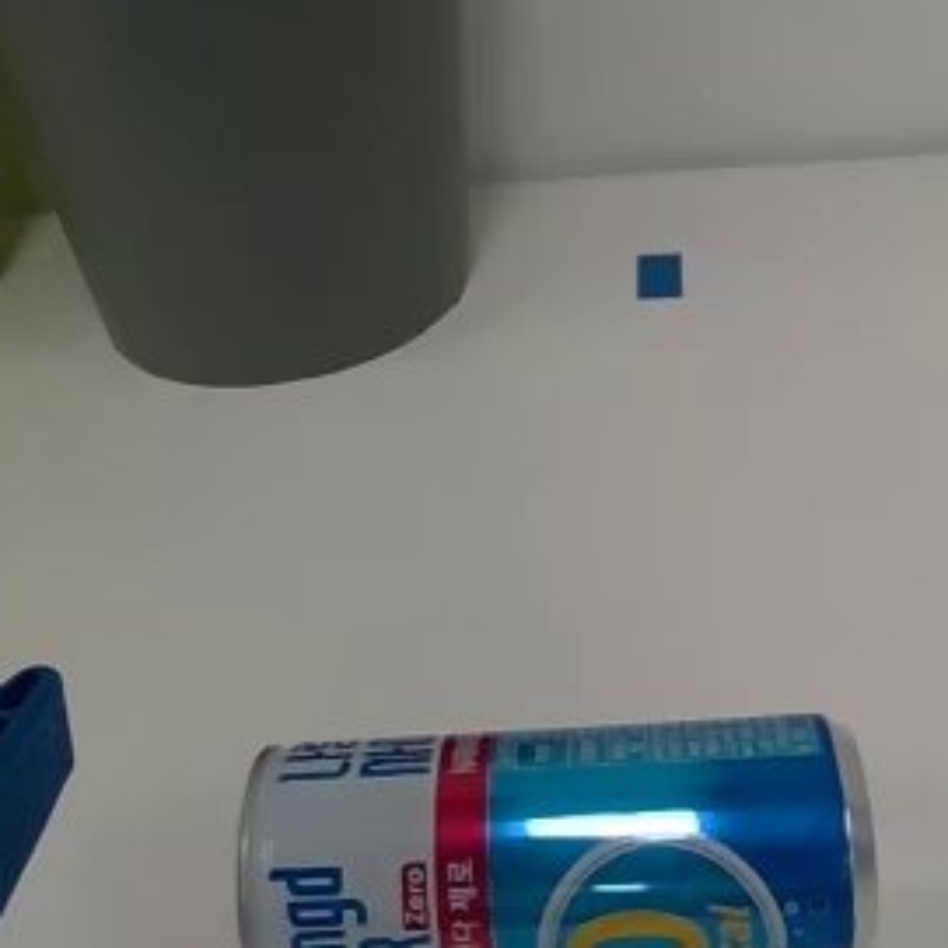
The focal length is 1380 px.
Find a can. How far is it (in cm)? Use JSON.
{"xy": [557, 855], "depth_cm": 28.6}
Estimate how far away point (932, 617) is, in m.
0.40
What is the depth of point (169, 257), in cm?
49.9
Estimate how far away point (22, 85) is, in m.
0.48
